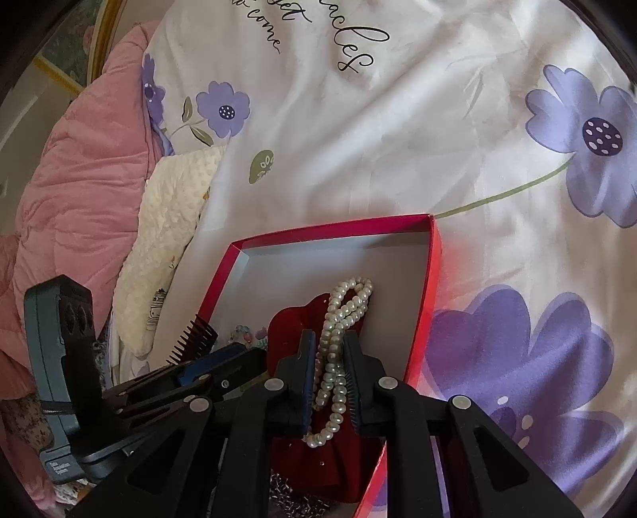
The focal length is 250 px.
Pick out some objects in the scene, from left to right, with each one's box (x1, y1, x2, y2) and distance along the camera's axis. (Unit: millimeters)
1. red box: [199, 214, 441, 518]; 235 mm
2. red velvet pouch: [267, 294, 381, 502]; 84 mm

